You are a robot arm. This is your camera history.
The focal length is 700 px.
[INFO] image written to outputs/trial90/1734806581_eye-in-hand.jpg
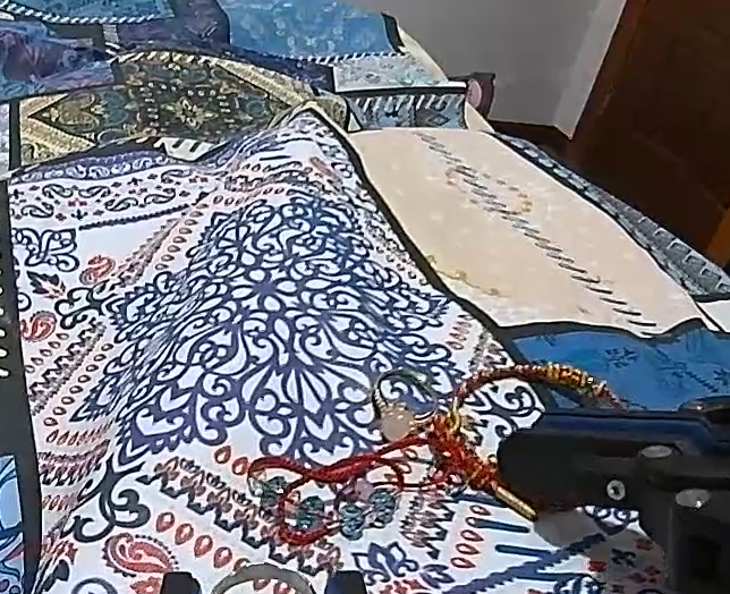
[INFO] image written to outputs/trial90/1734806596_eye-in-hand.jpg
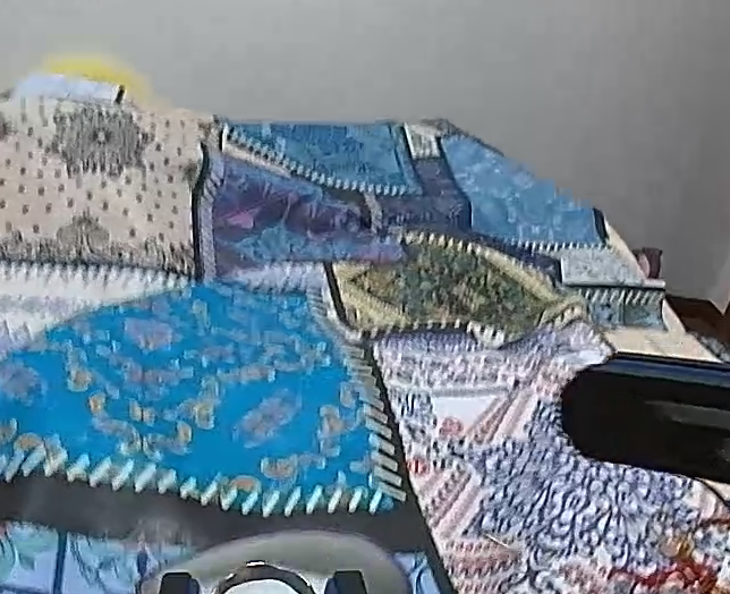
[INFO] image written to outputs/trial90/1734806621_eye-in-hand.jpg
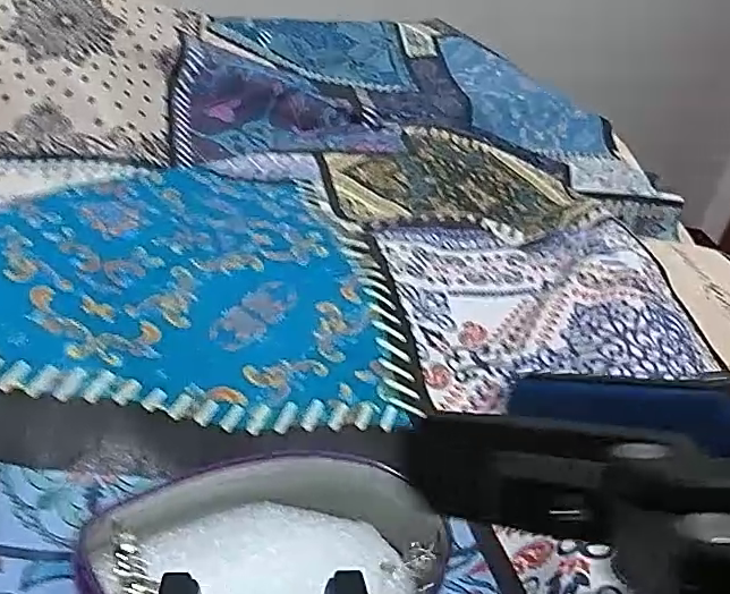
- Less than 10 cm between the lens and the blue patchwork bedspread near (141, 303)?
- Nope
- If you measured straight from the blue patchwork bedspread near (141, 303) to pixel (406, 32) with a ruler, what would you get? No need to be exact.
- 71 cm
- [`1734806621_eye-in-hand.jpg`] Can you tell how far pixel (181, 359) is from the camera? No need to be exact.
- 26 cm
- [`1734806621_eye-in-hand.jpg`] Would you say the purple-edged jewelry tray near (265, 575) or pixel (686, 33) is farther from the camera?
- Pixel (686, 33)
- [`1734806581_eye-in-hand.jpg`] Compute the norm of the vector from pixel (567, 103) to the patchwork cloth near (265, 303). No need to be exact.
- 233 cm
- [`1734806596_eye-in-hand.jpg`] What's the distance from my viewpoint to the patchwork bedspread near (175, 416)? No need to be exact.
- 34 cm
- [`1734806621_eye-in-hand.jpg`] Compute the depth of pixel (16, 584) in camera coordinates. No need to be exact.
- 16 cm
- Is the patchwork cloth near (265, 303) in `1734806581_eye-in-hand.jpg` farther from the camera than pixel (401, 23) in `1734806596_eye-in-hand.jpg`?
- Nope
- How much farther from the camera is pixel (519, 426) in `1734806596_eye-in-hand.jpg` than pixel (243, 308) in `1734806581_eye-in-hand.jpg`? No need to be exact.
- 16 cm
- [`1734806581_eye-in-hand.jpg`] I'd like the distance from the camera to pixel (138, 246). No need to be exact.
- 28 cm
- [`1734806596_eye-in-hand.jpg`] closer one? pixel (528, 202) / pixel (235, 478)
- Pixel (235, 478)
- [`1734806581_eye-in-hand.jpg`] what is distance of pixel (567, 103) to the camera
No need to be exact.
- 231 cm
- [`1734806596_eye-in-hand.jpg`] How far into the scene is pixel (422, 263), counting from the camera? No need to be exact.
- 61 cm
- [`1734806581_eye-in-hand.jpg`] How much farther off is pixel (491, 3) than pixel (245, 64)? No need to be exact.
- 137 cm
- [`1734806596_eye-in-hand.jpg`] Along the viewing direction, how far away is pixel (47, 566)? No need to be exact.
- 23 cm
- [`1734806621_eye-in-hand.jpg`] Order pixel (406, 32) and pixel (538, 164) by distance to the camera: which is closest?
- Pixel (538, 164)
